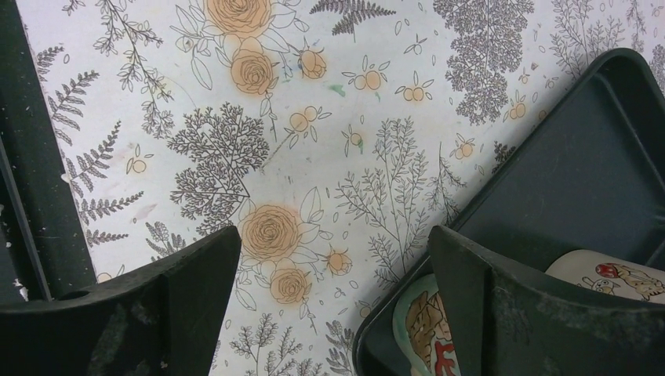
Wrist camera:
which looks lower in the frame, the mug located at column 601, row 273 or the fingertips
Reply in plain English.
The mug located at column 601, row 273 is lower in the frame.
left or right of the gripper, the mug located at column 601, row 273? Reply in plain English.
Relative to the gripper, the mug located at column 601, row 273 is on the right.
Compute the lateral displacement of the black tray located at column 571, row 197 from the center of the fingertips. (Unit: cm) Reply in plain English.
Lining my fingers up with the black tray located at column 571, row 197 takes a sideways move of 21.6 cm right.
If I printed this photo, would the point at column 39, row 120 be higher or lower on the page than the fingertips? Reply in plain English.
In the photo, the point at column 39, row 120 appears higher than the fingertips.
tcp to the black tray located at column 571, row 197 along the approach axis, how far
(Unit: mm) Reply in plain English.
Ignoring sideways offset, the black tray located at column 571, row 197 is ahead of the fingertips along the tool axis by 111 mm.
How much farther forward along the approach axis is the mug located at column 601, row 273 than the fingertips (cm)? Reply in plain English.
Moving straight along its axis, the tool tip reaches the level of the mug located at column 601, row 273 after 4.2 cm.
